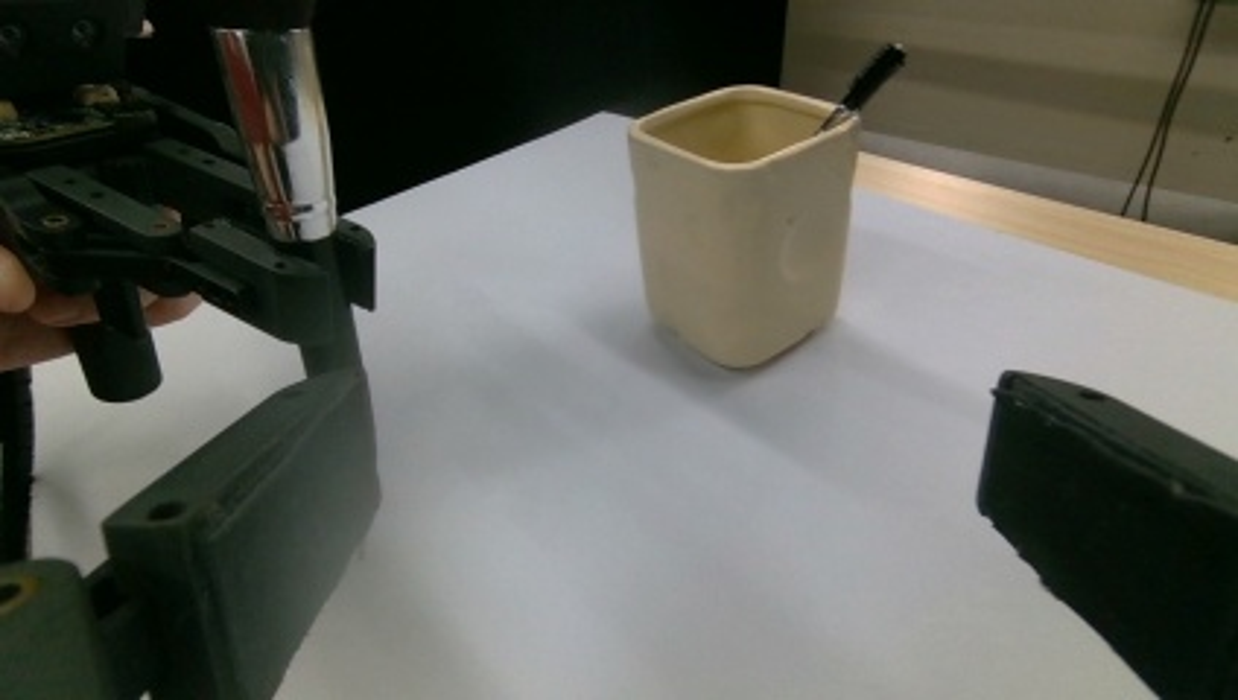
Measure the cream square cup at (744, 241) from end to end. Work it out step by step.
Physical size ≈ 13.7 cm
Edge pixels: (744, 86), (744, 366)
Size in the image = 366 − 86 = 280 px
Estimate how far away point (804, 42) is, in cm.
153.8
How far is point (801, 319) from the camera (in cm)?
30.3
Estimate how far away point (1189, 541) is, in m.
0.06
